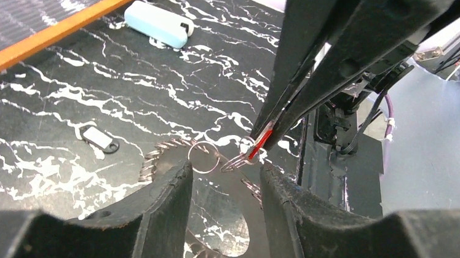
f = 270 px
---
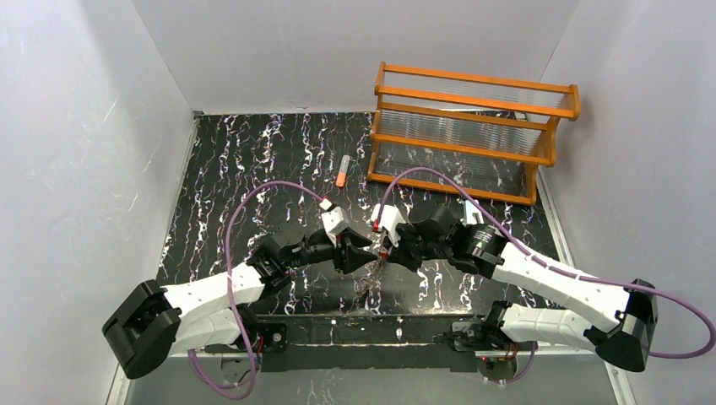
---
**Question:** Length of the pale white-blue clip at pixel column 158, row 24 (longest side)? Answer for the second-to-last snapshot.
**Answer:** 10.5 centimeters

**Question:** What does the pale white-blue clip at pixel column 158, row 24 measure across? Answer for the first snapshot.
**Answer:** 5.1 centimeters

